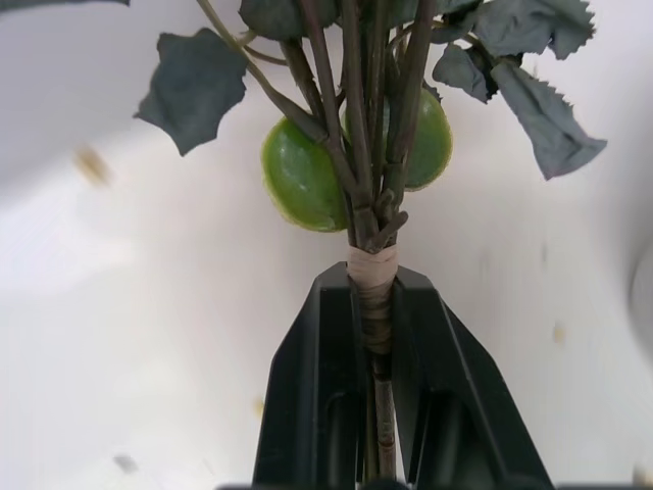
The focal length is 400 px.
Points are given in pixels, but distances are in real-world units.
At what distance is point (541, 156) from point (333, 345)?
0.232ft

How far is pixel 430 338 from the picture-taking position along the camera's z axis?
2.77 inches

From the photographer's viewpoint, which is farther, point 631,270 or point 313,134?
point 631,270

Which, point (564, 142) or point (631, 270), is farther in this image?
point (631, 270)

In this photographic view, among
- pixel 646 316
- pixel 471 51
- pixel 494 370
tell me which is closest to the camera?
pixel 494 370

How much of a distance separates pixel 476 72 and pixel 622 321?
133 millimetres

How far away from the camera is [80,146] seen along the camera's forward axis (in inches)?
7.00

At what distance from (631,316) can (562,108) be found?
0.116 meters

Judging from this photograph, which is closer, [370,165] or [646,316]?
[370,165]

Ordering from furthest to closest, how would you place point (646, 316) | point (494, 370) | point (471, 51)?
point (646, 316), point (471, 51), point (494, 370)

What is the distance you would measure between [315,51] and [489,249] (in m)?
0.114

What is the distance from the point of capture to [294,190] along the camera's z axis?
8.9 cm

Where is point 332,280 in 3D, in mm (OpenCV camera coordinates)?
(1, 7, 86)

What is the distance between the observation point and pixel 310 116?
0.283 feet

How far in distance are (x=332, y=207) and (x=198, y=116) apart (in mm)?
37

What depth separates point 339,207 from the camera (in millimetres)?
87

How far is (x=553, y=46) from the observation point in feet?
0.306

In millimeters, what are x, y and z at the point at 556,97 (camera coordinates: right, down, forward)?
(54, -35, 94)

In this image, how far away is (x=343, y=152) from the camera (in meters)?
0.083

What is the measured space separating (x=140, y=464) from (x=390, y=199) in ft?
0.515

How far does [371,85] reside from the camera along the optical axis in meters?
0.079

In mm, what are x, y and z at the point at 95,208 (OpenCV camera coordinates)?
(-103, -17, 177)

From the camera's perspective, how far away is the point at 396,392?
0.079 meters
